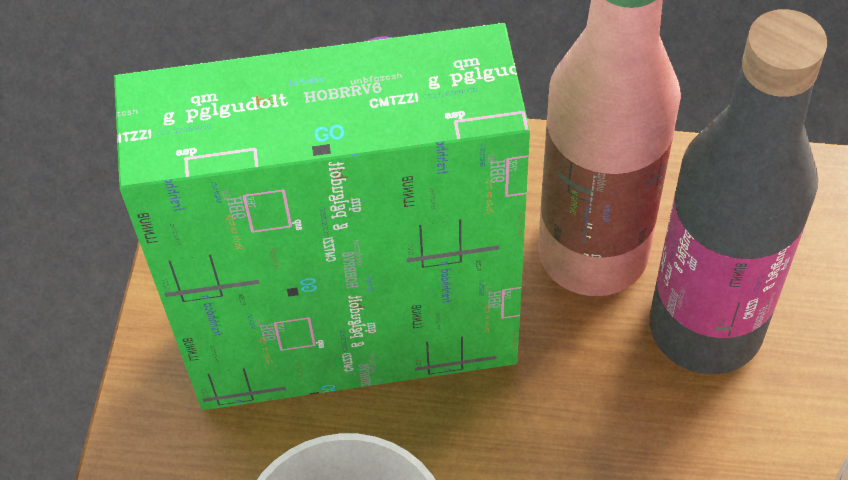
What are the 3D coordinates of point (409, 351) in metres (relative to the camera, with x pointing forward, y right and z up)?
(0.726, -0.007, -0.055)

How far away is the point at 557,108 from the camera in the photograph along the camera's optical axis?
66.7cm

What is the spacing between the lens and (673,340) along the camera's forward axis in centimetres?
73.8

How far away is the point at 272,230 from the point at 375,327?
0.343 ft

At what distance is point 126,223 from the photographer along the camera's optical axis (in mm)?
1865

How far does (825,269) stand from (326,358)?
0.890 ft

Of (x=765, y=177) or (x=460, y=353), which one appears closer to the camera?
(x=765, y=177)

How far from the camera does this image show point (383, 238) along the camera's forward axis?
24.94 inches

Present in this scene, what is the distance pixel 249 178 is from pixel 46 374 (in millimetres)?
1250

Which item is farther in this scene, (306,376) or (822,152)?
(822,152)

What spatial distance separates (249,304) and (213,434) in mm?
107

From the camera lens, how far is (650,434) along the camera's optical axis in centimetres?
73.4

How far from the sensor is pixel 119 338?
77.1 centimetres

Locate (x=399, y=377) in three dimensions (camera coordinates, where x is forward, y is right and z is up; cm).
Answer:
(74.9, -1.2, -7.0)

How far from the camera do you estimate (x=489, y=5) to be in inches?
80.15

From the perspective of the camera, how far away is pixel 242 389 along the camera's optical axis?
73.4 centimetres
